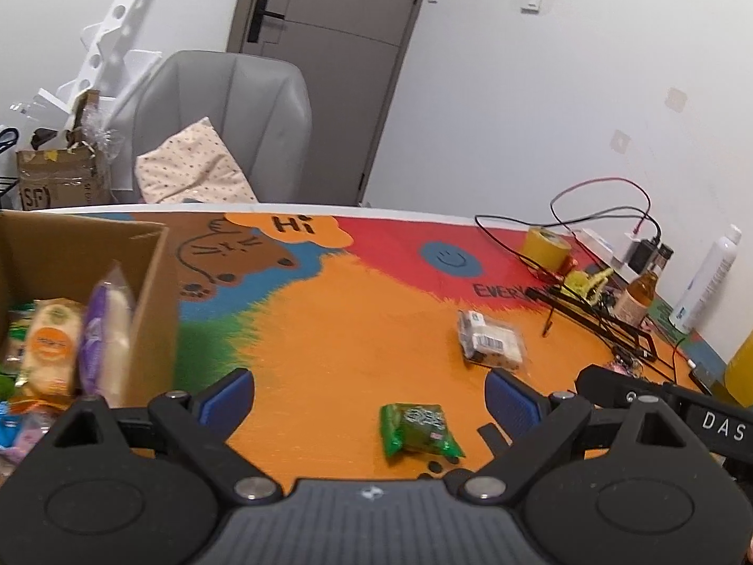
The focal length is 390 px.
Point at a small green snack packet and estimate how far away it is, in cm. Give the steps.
Location: (418, 427)
Endpoints: (379, 430), (452, 434)
Size in the image = √((452 - 379)² + (434 - 430)²) = 73 px
Real size ≈ 5.2 cm
Distance from the camera = focal length × real size / size in the image = 390 × 5.2 / 73 = 27.8 cm
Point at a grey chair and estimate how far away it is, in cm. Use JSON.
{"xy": [228, 121], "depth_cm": 97.4}
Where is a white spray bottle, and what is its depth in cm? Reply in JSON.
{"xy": [706, 277], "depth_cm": 55.0}
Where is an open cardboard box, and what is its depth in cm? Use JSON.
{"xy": [155, 291], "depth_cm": 20.7}
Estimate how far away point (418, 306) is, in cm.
44.0
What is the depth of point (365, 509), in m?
0.06
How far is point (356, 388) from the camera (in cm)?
31.7
